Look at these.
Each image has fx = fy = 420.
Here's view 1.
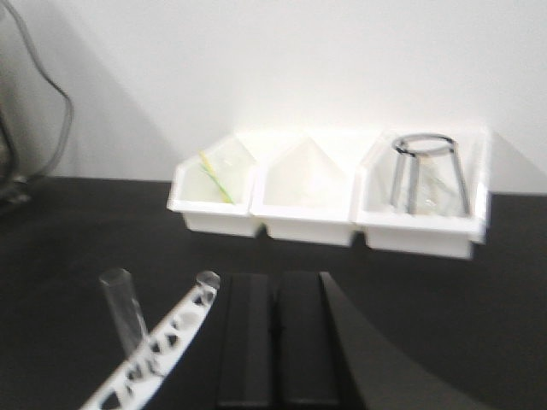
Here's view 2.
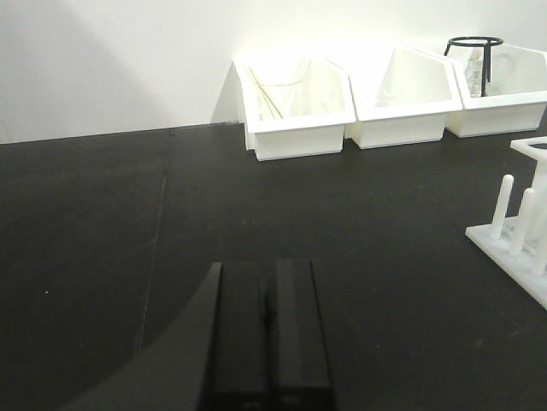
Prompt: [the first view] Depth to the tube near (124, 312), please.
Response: ~31.6cm

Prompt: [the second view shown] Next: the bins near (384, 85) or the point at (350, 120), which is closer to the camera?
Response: the point at (350, 120)

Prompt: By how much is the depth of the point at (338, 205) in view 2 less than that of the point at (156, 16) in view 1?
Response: 35.9cm

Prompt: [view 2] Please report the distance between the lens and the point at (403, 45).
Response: ~77.6cm

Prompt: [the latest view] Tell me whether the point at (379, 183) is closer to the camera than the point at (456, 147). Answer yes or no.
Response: yes

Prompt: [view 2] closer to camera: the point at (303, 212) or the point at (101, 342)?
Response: the point at (101, 342)

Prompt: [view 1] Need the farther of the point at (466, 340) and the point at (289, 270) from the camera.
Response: the point at (289, 270)

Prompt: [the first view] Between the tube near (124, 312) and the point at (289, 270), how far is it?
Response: ~32.0cm

